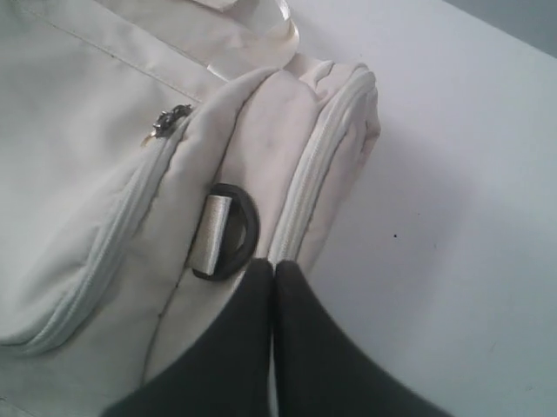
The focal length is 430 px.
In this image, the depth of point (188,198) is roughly twenty-one centimetres.
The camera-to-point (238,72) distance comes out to thirty-three centimetres.
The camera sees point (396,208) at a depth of forty-one centimetres.
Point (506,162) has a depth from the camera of forty-three centimetres.
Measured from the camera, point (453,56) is forty-six centimetres away.
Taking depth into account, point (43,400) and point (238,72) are twenty-four centimetres apart.
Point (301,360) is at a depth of seven centimetres.
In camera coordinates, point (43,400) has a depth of twenty centimetres.
